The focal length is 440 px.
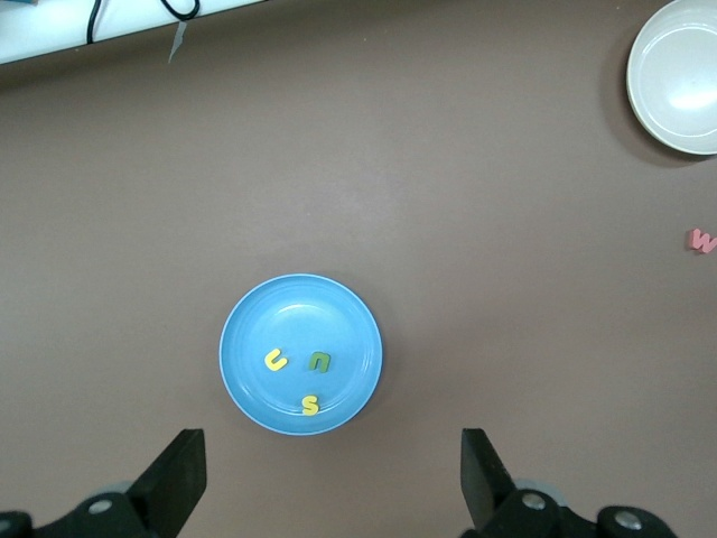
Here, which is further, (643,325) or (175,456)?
(643,325)

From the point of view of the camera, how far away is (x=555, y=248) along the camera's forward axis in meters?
0.555

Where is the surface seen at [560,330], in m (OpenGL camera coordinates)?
(0.256, -0.072, -0.557)

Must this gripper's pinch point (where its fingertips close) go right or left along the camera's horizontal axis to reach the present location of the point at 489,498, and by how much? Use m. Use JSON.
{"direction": "right", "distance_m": 0.045}

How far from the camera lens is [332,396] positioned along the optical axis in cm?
54.6

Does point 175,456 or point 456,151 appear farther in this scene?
point 456,151

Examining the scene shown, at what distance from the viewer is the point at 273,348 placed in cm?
54.5

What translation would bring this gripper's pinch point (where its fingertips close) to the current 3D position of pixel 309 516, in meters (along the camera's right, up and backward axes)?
(-0.057, -0.249, -0.391)

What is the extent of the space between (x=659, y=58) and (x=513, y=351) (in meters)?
0.412

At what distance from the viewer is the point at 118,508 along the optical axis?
103 millimetres

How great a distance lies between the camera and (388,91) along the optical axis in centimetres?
54.6

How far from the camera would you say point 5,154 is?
537 mm

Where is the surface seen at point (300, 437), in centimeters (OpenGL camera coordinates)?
(-7.8, -20.9, -55.3)

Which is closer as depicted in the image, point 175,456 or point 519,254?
point 175,456

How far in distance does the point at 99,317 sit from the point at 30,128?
9.87 inches

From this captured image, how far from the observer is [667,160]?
55.5 cm

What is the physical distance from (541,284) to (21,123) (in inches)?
26.95

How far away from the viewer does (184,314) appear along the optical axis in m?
0.547

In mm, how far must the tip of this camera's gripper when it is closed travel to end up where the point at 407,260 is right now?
401

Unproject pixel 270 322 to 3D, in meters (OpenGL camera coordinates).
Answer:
(-0.114, -0.060, -0.544)

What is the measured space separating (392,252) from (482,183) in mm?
144

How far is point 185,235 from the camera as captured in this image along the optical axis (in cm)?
54.5

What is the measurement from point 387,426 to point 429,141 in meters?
0.366

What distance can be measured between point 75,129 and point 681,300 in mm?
804

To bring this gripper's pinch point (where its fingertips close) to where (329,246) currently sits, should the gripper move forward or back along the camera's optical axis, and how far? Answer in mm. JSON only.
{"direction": "forward", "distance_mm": 385}
